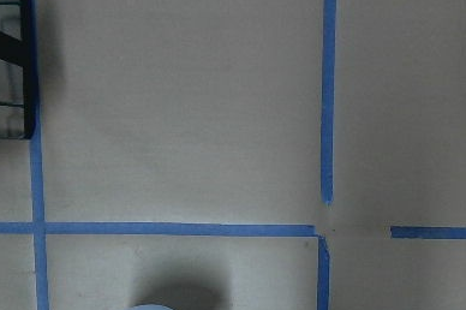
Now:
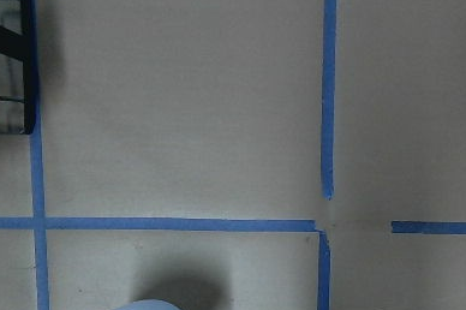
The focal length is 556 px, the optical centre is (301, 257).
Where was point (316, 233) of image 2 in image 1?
[315, 238]
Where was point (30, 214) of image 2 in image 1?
[30, 219]
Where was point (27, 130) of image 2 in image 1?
[26, 135]
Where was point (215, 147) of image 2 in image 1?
[214, 152]
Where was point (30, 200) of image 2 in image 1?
[30, 205]
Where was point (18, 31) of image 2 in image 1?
[18, 37]
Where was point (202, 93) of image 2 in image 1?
[201, 98]
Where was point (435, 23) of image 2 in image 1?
[434, 28]
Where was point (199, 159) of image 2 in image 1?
[199, 164]
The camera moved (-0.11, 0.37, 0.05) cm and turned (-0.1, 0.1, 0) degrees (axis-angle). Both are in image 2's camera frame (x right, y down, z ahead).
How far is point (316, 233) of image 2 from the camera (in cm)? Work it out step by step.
Same point in image 1: (315, 238)
Lens distortion: small
Corrected for the turn = (315, 238) rotated by (0.1, -0.1, 0) degrees = (314, 237)
Shift in y = 237 − 233 = 4 px, too small to triangulate
Estimated depth ≈ 46.9 cm
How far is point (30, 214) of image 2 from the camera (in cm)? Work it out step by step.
Same point in image 1: (30, 219)
Lens distortion: small
Corrected for the turn = (30, 219) rotated by (0.1, -0.1, 0) degrees = (29, 218)
Shift in y = 218 − 214 = 4 px, too small to triangulate
Estimated depth ≈ 46.5 cm
